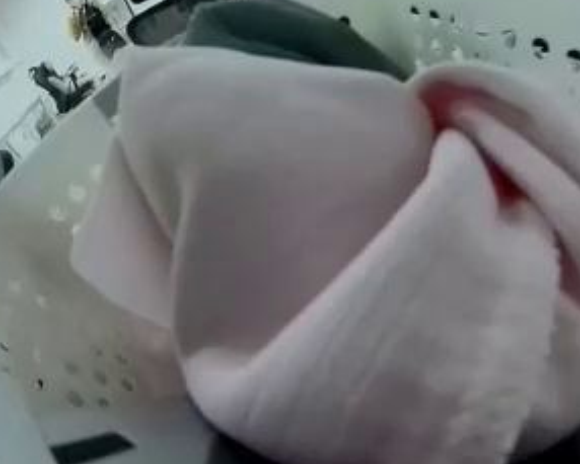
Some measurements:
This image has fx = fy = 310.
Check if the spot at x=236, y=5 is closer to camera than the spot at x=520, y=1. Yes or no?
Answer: no
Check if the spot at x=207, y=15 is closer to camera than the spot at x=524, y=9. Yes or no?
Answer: no
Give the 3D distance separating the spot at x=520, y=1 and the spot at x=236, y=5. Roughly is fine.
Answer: 12 cm or so.
